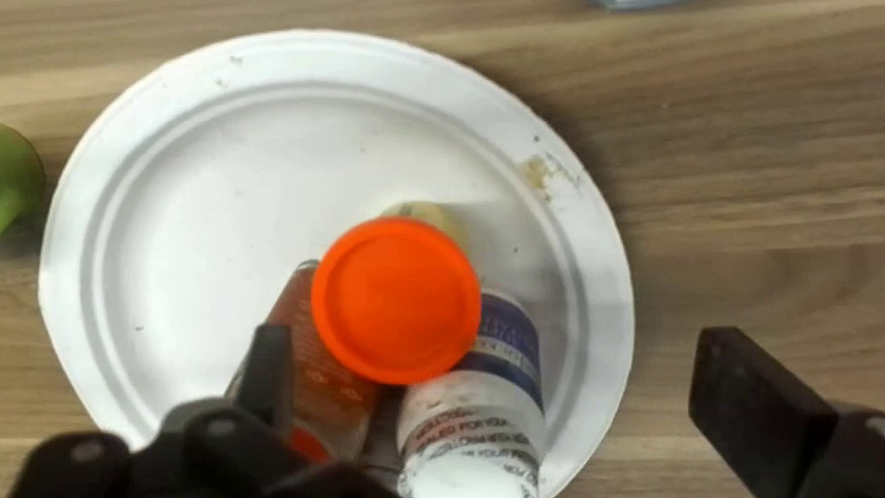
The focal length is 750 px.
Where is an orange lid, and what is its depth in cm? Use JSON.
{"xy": [396, 301], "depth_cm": 22.4}
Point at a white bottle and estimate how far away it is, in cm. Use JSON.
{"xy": [473, 441], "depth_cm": 20.4}
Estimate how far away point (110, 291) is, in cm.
29.5
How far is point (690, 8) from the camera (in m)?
0.23
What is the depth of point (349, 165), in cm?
26.7
